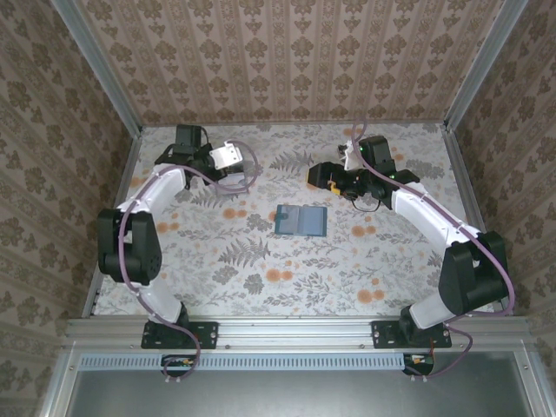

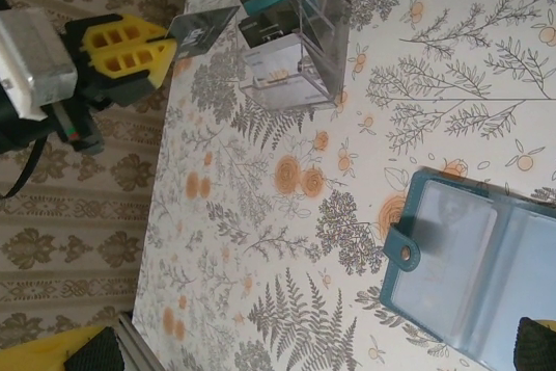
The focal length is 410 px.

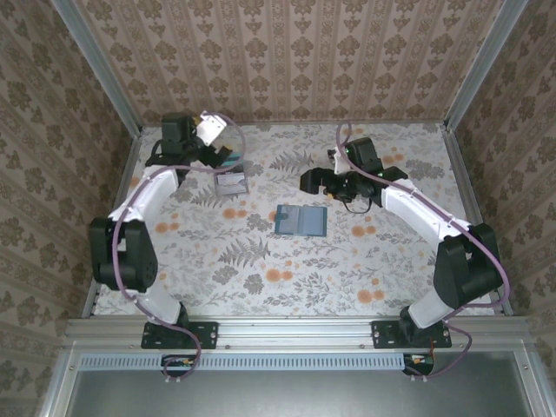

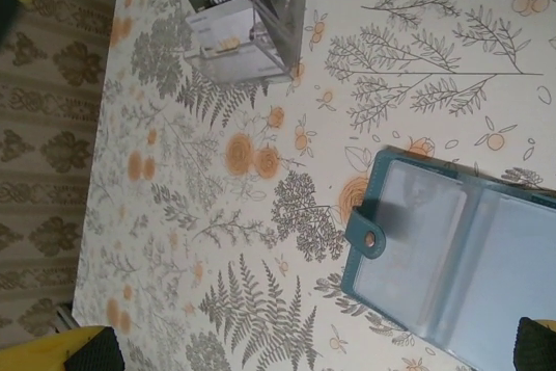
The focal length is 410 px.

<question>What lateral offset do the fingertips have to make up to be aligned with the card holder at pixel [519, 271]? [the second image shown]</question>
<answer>11.8 cm to the right.</answer>
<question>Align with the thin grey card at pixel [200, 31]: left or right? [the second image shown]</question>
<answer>Left.</answer>
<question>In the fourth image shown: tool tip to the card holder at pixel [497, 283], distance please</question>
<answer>15.8 cm.</answer>
